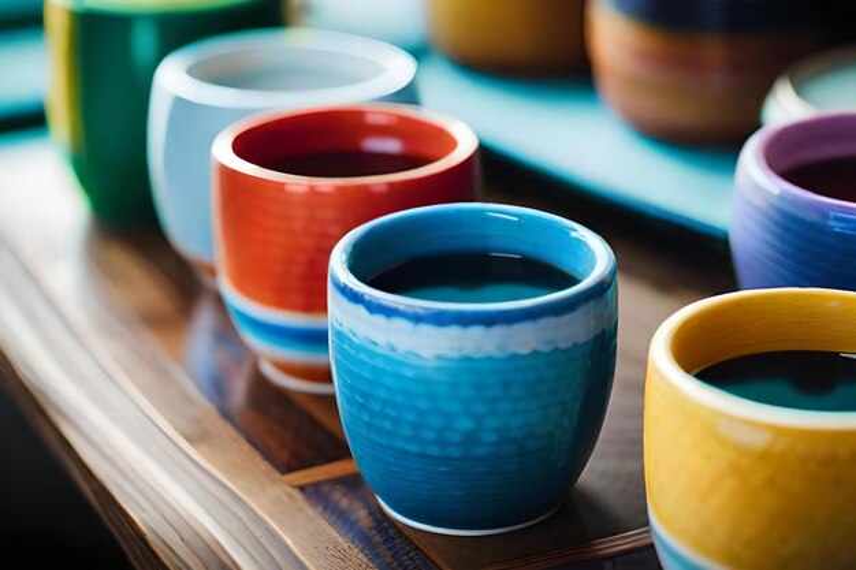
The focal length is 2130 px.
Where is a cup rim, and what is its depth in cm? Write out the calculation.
Pixel: (477, 309)
Opposite edges: (330, 260), (614, 260)
Size in the image = 614 − 330 = 284 px
Real size ≈ 7.4 cm
Depth = focal length × real size / size in the image = 2130 × 7.4 / 284 = 55.5 cm
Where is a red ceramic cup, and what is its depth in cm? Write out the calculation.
Pixel: (316, 208)
Opposite edges: (234, 320), (404, 107)
Size in the image = √((404 − 234)² + (320 − 107)²) = 273 px
Real size ≈ 8.3 cm
Depth = focal length × real size / size in the image = 2130 × 8.3 / 273 = 64.8 cm
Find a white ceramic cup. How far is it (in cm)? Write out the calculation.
Pixel: (245, 92)
Opposite edges: (152, 174), (376, 40)
Size in the image = √((376 − 152)² + (174 − 40)²) = 261 px
Real size ≈ 9.0 cm
Depth = focal length × real size / size in the image = 2130 × 9.0 / 261 = 73.4 cm
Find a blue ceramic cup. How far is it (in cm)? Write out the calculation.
Pixel: (471, 368)
Opposite edges: (468, 535), (476, 204)
Size in the image = √((476 − 468)² + (535 − 204)²) = 331 px
Real size ≈ 8.6 cm
Depth = focal length × real size / size in the image = 2130 × 8.6 / 331 = 55.3 cm
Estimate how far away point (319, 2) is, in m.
0.961
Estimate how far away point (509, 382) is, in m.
0.540
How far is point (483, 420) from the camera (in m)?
0.544
